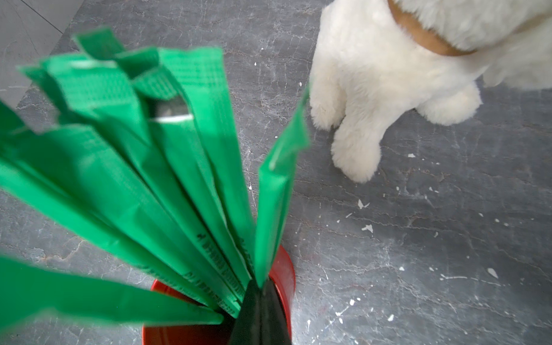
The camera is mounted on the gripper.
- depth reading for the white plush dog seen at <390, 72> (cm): 15.1
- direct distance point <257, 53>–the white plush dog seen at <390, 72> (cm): 19.6
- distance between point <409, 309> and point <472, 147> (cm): 17.0
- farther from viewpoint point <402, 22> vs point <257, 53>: point <257, 53>
